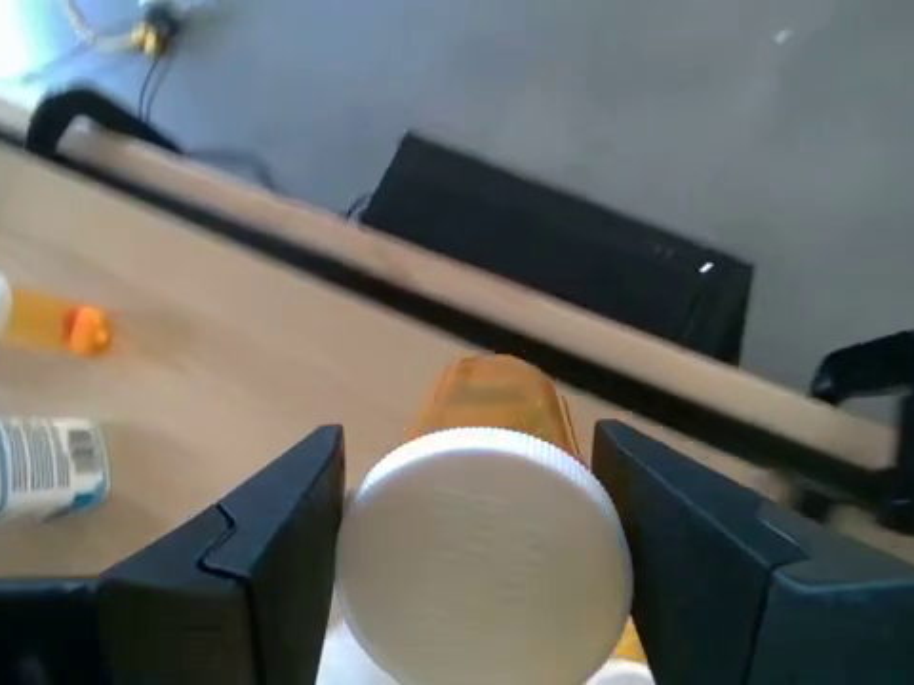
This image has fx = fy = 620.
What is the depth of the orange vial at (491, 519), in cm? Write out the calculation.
Actual size ≈ 3.7 cm
Edge pixels: (343, 519), (617, 519)
Size in pixels = 617 - 343 = 274 px
Depth = focal length * actual size / size in pixels = 620 * 3.7 / 274 = 8.4 cm
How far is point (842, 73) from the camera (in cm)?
111.2
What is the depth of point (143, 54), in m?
1.424
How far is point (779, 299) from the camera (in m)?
1.077
